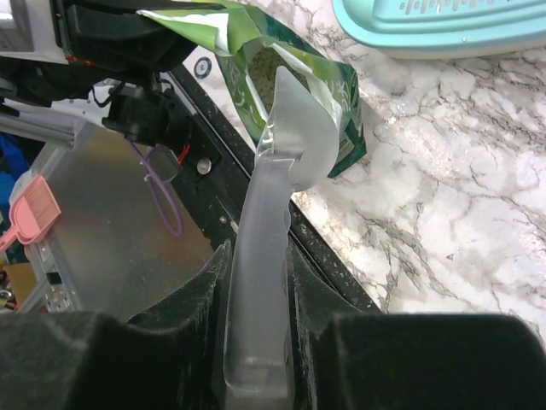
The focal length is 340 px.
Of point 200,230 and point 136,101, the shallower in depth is point 136,101.
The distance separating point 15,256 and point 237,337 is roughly 239.6 centimetres.
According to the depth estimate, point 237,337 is 11.2 centimetres from the camera.
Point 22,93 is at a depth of 34.3 centimetres.
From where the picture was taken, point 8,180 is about 197.0 centimetres away.
